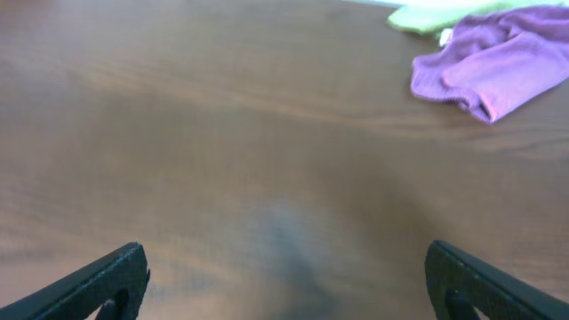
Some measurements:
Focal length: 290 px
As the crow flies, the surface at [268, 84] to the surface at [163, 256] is 22.4 centimeters.
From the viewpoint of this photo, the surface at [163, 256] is 21.1 centimeters away.
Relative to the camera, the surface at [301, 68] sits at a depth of 37.3 centimeters.
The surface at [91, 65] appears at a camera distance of 34.6 centimeters.
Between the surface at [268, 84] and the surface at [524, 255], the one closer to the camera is the surface at [524, 255].
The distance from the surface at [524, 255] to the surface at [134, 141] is 35.5 centimeters.
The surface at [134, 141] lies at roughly 27.7 centimeters from the camera.
